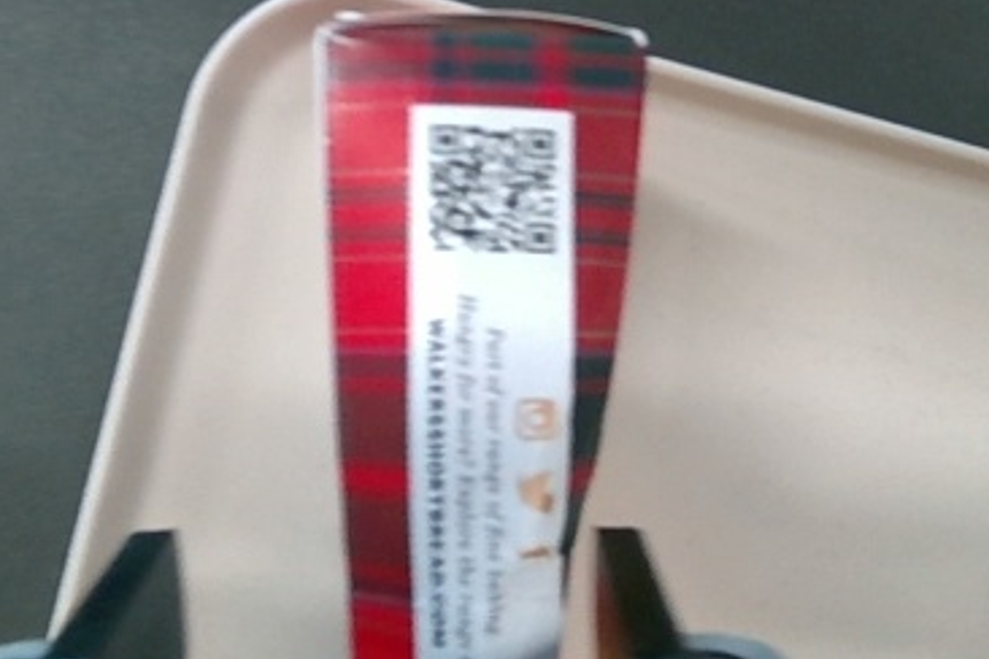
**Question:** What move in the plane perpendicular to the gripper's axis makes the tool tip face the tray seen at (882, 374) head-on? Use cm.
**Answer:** 11.0 cm to the right / 0.6 cm up

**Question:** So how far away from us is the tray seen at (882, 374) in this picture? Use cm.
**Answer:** 23.8 cm

